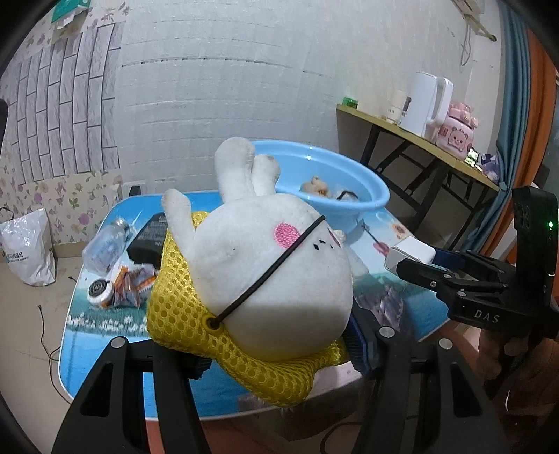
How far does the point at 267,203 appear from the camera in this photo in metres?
0.08

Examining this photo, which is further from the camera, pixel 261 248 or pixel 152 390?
pixel 152 390

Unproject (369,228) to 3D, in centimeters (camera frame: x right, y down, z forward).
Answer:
(16.9, -1.0, 38.5)

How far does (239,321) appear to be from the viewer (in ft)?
0.21

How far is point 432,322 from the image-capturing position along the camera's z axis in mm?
223

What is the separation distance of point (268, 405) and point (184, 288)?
141mm

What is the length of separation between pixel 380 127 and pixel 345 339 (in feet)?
3.17

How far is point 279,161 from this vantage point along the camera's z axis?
1.335 feet

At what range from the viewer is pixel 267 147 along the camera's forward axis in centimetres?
38.7

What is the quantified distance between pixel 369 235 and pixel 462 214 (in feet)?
4.65

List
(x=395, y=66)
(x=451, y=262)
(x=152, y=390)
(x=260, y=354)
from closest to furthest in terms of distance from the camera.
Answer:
(x=260, y=354), (x=152, y=390), (x=451, y=262), (x=395, y=66)

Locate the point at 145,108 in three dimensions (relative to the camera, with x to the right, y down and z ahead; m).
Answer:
(-0.473, -0.435, 0.543)

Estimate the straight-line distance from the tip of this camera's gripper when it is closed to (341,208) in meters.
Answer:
0.13

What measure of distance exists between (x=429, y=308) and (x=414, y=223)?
1.809ft

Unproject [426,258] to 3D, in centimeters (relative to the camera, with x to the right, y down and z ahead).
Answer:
(12.8, 2.2, 15.7)

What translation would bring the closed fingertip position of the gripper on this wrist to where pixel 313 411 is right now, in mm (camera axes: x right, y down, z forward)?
(28, 115, 3)

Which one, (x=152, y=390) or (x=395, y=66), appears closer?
(x=152, y=390)

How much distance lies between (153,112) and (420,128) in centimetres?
87.1

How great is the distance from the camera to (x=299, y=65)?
630 mm

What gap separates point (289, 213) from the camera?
83 mm

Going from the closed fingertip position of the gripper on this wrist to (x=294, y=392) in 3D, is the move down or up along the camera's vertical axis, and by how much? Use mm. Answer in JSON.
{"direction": "down", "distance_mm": 22}

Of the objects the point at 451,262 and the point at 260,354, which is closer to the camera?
the point at 260,354

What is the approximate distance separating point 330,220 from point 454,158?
1.451 ft

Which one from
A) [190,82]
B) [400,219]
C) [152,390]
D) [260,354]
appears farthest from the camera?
[400,219]

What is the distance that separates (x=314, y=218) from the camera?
8.9cm

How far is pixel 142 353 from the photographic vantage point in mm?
61

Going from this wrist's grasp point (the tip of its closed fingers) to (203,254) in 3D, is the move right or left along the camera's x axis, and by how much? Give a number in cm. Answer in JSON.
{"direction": "left", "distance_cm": 2.7}
